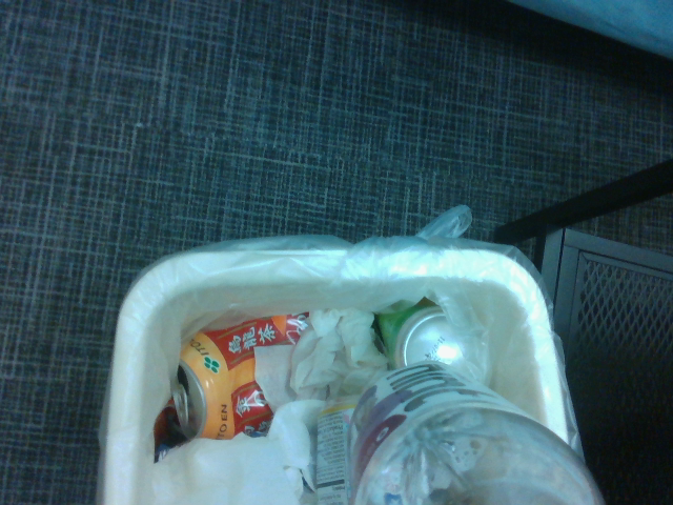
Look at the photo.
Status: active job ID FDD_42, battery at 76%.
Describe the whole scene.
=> A white bin lined with a clear plastic bag stands on a dark carpet, seen from above. Inside it are drink cans, crumpled white tissues and other rubbish, with a clear plastic bottle at the front. A black metal frame with a mesh panel is on the right, and something blue shows in the top right corner.
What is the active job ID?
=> The active job ID is FDD_42.
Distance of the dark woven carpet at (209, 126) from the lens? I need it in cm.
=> 67.6 cm
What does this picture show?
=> It shows a lined white trash bin holding cans, crumpled tissues and a clear plastic bottle.
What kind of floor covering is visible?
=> Dark, woven-looking carpet
